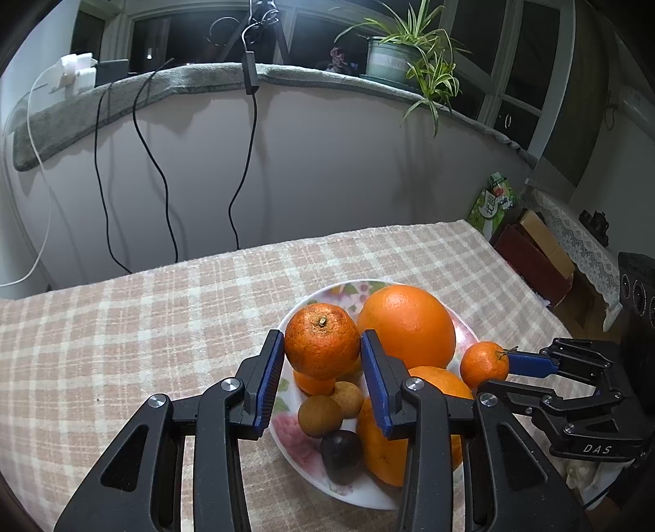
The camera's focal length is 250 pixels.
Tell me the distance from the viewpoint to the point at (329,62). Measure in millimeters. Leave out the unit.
807

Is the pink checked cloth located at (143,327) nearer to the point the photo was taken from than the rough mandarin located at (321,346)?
Nope.

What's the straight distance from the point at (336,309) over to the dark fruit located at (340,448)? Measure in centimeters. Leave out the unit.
7.4

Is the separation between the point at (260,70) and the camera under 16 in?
Yep.

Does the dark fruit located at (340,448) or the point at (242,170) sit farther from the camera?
point at (242,170)

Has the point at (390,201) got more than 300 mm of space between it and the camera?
Yep.

